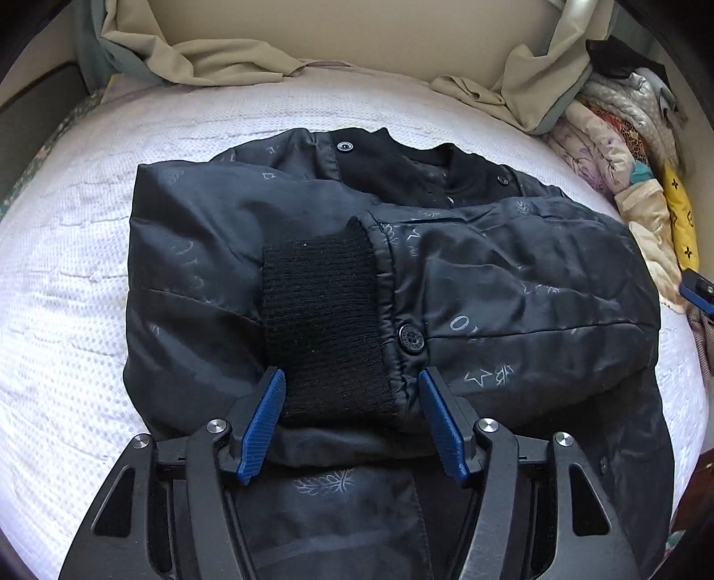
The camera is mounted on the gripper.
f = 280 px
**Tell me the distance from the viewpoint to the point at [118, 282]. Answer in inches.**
7 inches

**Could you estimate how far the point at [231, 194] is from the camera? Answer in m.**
0.14 meters

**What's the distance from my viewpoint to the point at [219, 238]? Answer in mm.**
125 millimeters

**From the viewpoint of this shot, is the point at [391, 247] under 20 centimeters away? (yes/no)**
yes

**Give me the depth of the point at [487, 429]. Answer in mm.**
73 millimeters

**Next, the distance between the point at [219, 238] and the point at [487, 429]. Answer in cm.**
14 centimeters

